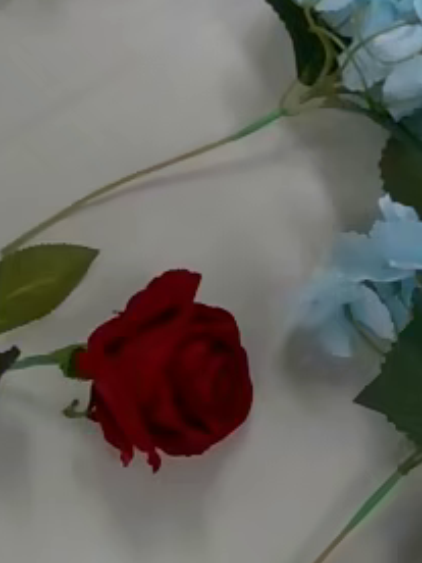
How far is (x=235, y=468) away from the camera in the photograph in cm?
37.6

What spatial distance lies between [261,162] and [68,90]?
0.130m

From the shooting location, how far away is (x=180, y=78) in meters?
0.467

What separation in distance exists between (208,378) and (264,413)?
0.181 ft

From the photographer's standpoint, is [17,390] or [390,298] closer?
[390,298]

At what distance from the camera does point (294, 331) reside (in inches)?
15.58

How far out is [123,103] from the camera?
1.537 ft

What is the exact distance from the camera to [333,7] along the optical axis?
39.0 centimetres

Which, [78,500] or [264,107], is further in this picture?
[264,107]

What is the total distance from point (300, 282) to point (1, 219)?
6.89 inches

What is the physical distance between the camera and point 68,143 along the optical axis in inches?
18.32

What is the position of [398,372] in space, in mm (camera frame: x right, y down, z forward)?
(62, 30, 264)

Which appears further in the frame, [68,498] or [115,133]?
[115,133]

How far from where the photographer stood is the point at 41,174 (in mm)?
461

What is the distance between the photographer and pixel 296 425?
1.242ft

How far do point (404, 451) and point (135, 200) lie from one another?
0.195m

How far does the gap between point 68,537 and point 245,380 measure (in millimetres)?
114

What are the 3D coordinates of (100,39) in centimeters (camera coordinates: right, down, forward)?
(-6.6, -14.6, 49.0)

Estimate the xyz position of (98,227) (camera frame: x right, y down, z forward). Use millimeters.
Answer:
(-61, -29, 441)

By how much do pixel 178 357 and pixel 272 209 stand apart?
12.4 cm

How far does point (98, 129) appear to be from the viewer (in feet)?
1.524
